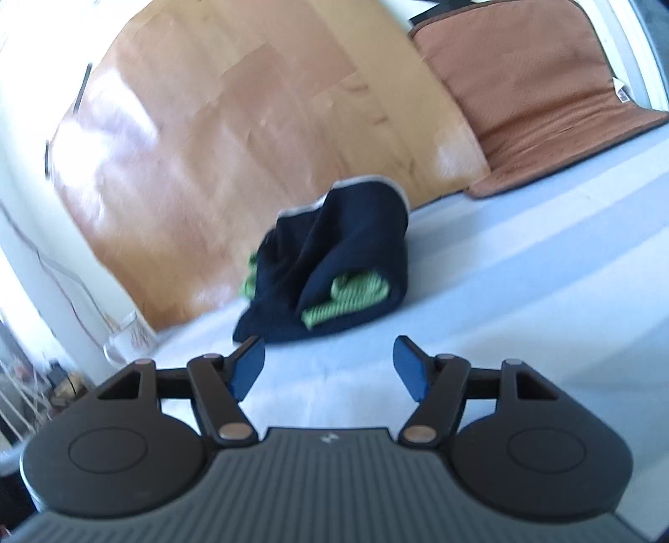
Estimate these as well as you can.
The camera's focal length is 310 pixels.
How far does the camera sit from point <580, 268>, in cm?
Estimated at 13.6 centimeters.
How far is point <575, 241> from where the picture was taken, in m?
Close to 0.156 meters.
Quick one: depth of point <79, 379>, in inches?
Around 21.3 inches.
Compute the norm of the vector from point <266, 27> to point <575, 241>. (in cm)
It comes to 45.2 centimeters.
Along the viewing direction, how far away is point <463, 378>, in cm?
Approximately 7.6 centimeters.
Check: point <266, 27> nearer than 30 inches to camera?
Yes
